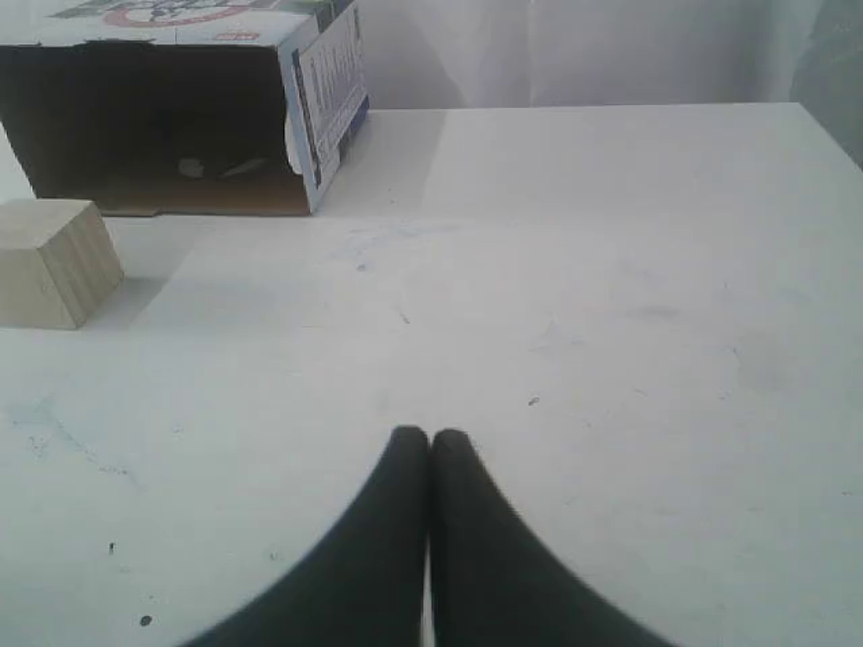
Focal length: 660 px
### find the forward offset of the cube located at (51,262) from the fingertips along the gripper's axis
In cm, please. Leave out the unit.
28.5

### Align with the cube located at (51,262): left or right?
left

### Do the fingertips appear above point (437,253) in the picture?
no

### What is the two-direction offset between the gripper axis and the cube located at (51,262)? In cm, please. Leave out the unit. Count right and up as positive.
(-22.3, -5.0)

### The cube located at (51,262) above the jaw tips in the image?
yes

